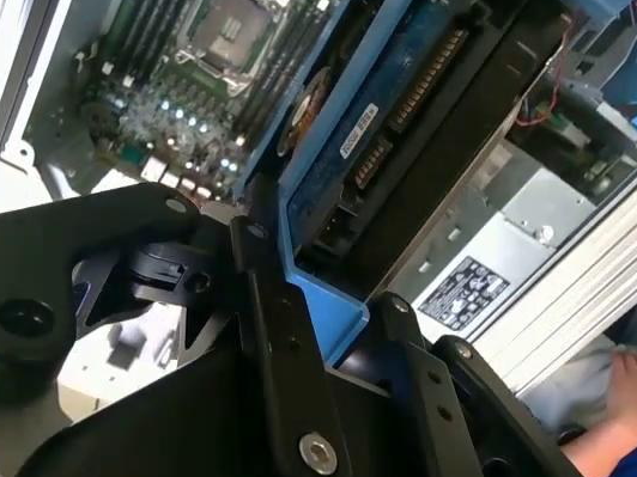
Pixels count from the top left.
Between the disk at (388, 138) and the surface at (80, 117), which is at greater depth?
the surface at (80, 117)

Between the surface at (419, 202) and the surface at (607, 285), which is at greater depth?
the surface at (607, 285)

Between the surface at (89, 79) and the surface at (341, 110), which is at greater depth?
the surface at (89, 79)

From this vantage point, how far off is the surface at (85, 219) (metres)? No need to be exact.
0.08 m

Can you tell how far the surface at (303, 288) is from the camera (metres)? No need to be exact.
0.10 m

how far between the surface at (89, 79) and the disk at (388, 138)
In metres, please. No need to be exact.
0.40 m

What is the true 3D distance from the surface at (303, 288) to the surface at (419, 202) (metres)? No need to be exact.
0.03 m

